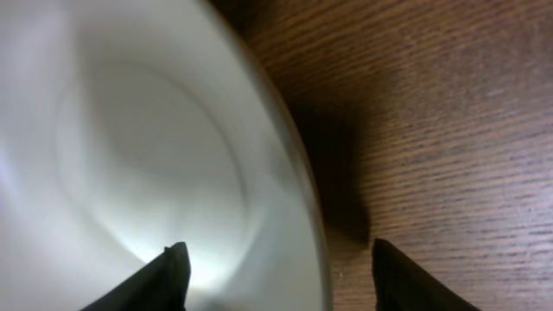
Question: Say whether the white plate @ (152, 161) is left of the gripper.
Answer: yes

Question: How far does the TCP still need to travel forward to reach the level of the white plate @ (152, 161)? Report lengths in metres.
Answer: 0.047 metres

